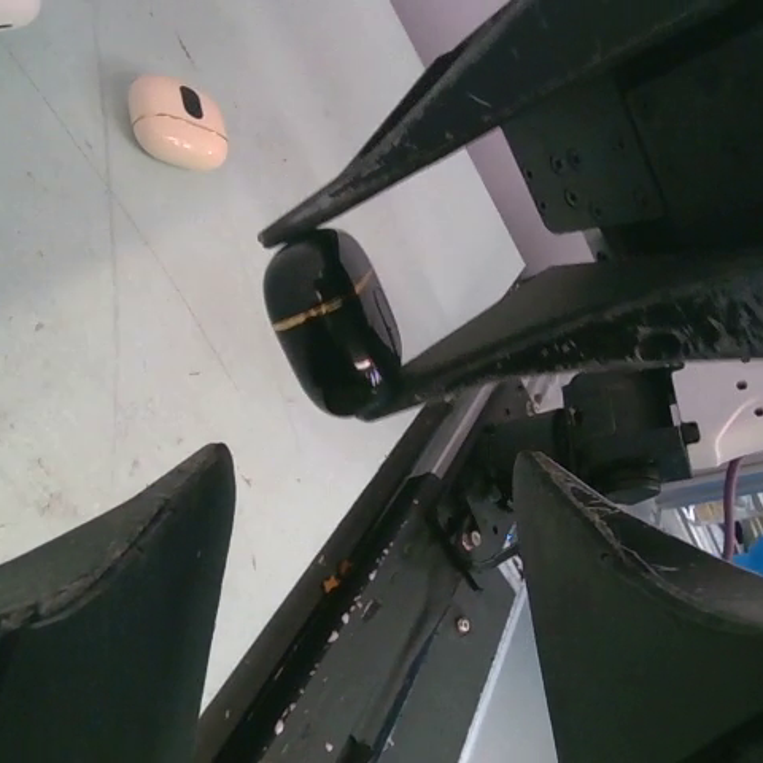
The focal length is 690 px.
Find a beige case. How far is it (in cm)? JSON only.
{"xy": [182, 135], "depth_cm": 34.1}
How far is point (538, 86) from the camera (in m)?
0.133
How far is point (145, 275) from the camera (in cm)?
32.6
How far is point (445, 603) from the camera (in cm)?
42.8
